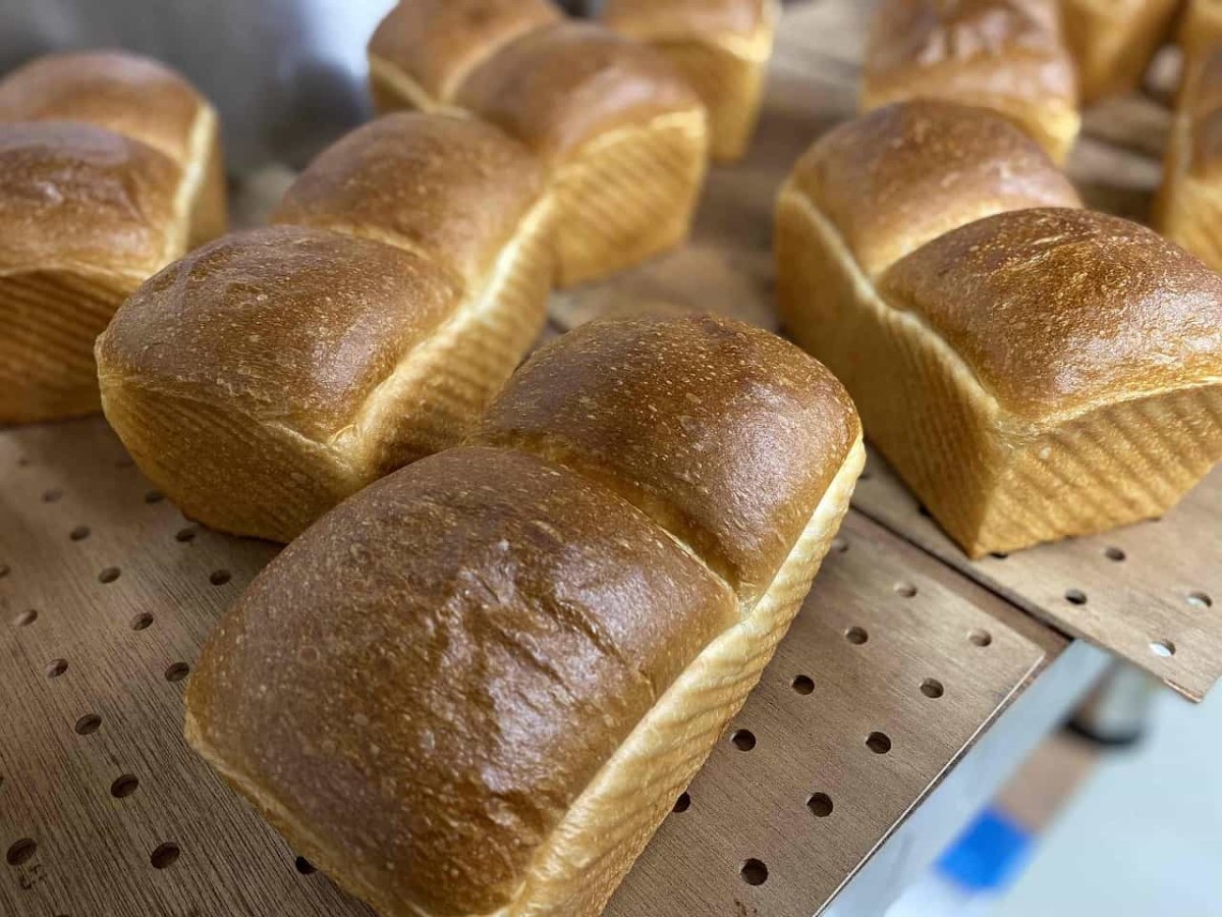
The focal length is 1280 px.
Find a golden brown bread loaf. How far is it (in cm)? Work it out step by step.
Pixel: (336, 326)
Endpoints: (146, 470), (538, 169)
Size in the image = √((538 − 146)² + (470 − 169)²) = 494 px
Physical size ≈ 16.8 cm
Depth = focal length × physical size / size in the image = 1280 × 16.8 / 494 = 43.5 cm
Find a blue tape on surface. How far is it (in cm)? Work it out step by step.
Pixel: (986, 854)
Endpoints: (947, 878), (1025, 830)
Size in the image = √((1025 − 947)² + (878 − 830)²) = 92 px
Physical size ≈ 5.1 cm
Depth = focal length × physical size / size in the image = 1280 × 5.1 / 92 = 71.0 cm
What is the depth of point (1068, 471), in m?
0.437
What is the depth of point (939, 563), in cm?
46.7
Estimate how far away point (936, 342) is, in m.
0.450
